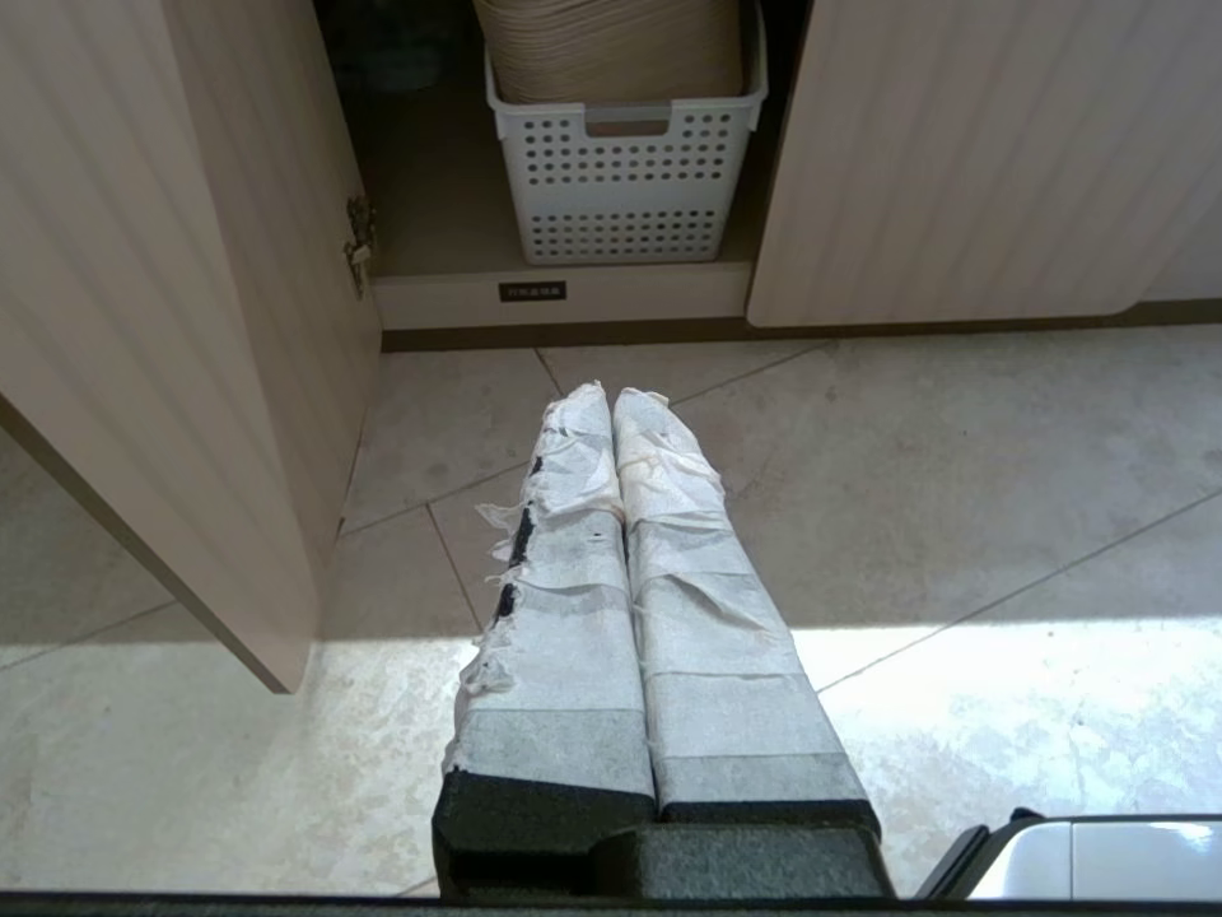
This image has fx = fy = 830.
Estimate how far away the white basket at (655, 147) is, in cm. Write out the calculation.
Physical size ≈ 23.9 cm
Edges: (508, 172), (751, 131)
Size in the image = √((751 − 508)² + (172 − 131)²) = 246 px
Depth = focal length × physical size / size in the image = 830 × 23.9 / 246 = 80.6 cm
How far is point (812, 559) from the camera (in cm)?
80.6
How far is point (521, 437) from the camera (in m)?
0.91
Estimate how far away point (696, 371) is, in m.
0.94
